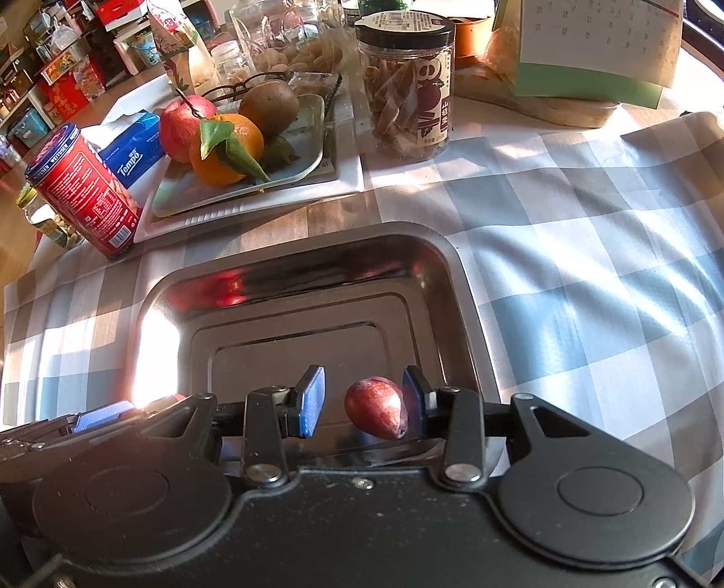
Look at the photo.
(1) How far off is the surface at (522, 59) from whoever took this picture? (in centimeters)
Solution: 25.2 cm
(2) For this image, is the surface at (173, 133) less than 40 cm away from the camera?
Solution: Yes
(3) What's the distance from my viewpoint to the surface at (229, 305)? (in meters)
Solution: 0.254 m
